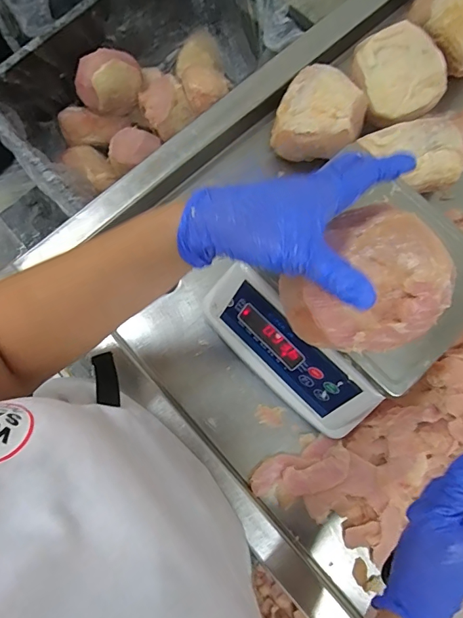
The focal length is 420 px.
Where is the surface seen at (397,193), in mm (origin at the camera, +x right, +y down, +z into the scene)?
(168, -117, 425)

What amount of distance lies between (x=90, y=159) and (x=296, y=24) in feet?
1.515

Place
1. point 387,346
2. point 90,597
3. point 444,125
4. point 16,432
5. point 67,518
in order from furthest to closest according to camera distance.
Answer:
point 444,125
point 387,346
point 16,432
point 67,518
point 90,597

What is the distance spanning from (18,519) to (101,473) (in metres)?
0.052

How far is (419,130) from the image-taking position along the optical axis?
518 millimetres

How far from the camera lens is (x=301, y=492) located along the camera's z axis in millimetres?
483

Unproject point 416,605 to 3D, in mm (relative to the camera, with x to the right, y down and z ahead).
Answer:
(133, 212, 300)

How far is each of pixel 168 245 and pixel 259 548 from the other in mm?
344

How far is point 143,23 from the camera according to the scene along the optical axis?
832 millimetres

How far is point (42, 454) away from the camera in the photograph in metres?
0.221

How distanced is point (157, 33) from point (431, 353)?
84.3 centimetres

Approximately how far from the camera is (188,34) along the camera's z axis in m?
0.887

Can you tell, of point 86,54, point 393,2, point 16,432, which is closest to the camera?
point 16,432

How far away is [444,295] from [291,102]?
1.146ft

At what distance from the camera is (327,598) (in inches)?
17.45

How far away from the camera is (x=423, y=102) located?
56.0cm

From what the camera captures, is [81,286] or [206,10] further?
[206,10]

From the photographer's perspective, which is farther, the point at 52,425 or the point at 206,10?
the point at 206,10

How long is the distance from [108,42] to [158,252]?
73.6 centimetres

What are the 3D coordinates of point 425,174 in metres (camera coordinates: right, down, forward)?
(0.236, -0.164, 0.509)

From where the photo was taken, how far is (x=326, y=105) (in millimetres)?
515

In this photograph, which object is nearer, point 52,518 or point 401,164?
point 52,518

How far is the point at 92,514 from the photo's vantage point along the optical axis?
0.703 ft
